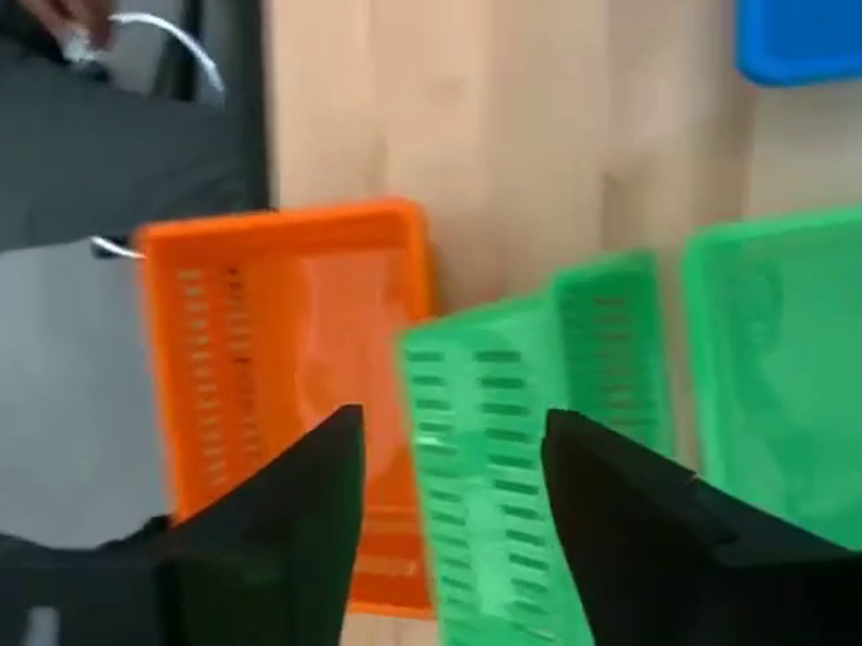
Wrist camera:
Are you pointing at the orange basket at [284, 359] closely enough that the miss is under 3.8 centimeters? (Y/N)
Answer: N
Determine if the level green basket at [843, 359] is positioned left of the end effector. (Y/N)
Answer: N
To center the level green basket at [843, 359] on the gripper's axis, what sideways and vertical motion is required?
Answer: 13.9 centimeters right, 2.5 centimeters down
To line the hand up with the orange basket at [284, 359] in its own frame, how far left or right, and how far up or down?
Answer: 6.7 centimeters left, 5.4 centimeters down
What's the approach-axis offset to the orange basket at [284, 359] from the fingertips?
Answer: ~15.2 centimeters
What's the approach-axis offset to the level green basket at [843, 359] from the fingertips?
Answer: ~8.5 centimeters
